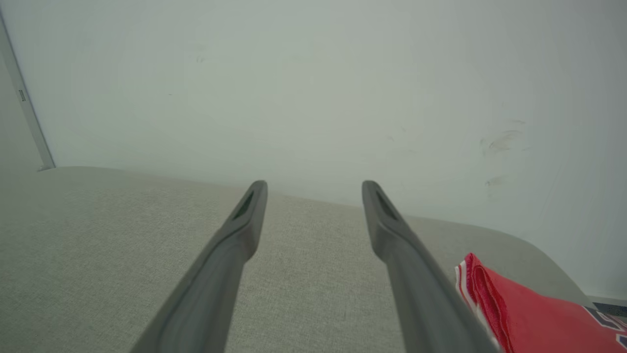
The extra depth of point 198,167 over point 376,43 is 22.4 cm.
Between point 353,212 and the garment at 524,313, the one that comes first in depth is the garment at 524,313.
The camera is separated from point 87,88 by 72.3 cm.
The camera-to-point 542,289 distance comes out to 29.8 cm.
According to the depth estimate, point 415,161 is 58.6 cm from the camera.
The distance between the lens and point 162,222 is 36.6 cm.
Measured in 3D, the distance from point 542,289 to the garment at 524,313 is 13.3 cm.
